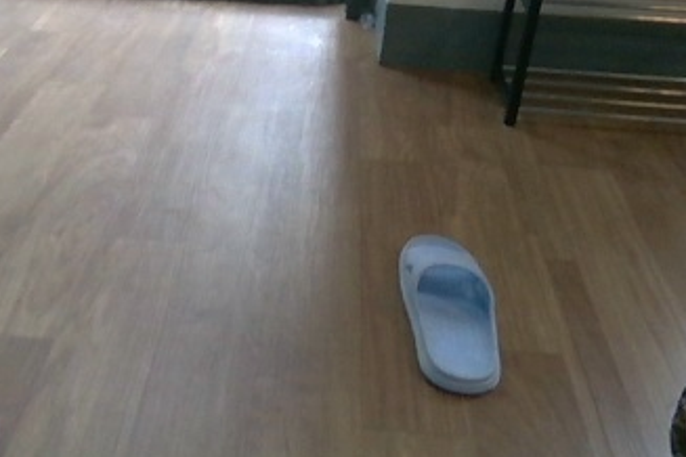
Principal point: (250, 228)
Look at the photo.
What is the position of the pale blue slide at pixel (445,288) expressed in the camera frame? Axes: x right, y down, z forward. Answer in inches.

(8.6, 2.7, 36.7)

